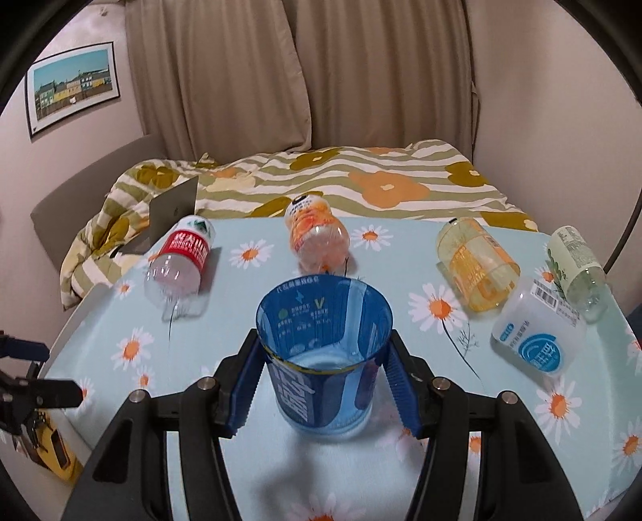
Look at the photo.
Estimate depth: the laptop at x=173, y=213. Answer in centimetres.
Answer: About 75.1 centimetres
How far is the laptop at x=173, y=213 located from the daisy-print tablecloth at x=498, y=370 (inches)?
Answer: About 37.5 inches
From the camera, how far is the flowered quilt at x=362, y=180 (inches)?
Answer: About 32.9 inches
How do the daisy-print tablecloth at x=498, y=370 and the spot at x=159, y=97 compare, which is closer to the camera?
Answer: The daisy-print tablecloth at x=498, y=370
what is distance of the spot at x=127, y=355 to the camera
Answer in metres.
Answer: About 0.199 metres
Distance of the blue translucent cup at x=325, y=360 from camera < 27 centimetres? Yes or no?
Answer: Yes
